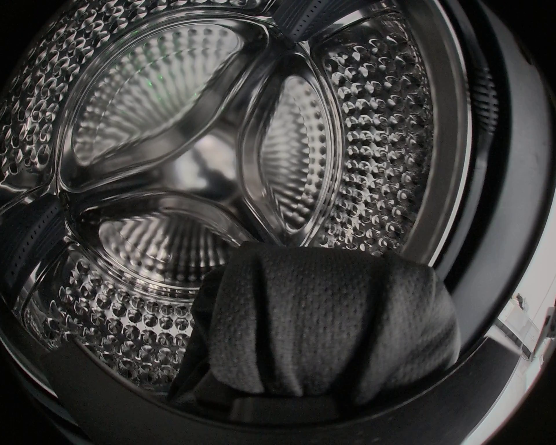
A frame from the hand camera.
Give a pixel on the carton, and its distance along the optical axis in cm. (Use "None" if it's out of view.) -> None
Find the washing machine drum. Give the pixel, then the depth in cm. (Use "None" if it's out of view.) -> (174, 116), 13.1 centimeters
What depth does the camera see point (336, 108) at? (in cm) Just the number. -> 23.4
